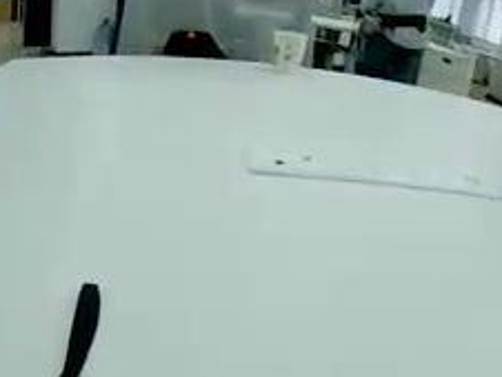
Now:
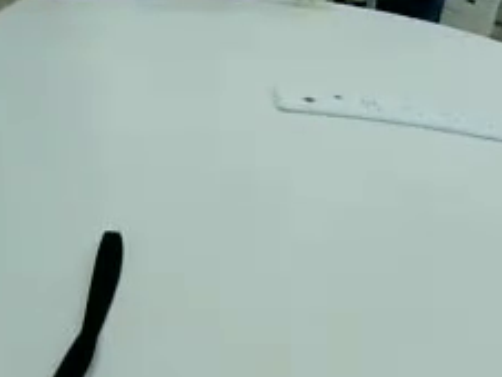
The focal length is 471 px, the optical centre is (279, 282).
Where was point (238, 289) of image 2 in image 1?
[211, 337]
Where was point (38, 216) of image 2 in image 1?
[25, 268]
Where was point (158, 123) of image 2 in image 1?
[139, 184]
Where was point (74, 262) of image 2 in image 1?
[55, 311]
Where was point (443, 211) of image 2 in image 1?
[409, 263]
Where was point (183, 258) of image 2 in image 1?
[159, 309]
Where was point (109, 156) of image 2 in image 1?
[92, 215]
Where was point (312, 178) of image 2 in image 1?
[283, 235]
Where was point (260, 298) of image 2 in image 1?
[232, 345]
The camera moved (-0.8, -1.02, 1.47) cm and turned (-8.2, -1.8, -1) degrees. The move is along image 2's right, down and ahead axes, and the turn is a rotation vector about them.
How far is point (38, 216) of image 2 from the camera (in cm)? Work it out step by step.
In image 1: (25, 268)
Lens distortion: too large to triangulate
Depth ≈ 25.1 cm
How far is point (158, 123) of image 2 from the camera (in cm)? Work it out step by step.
In image 1: (139, 184)
Lens distortion: too large to triangulate
Depth ≈ 35.0 cm
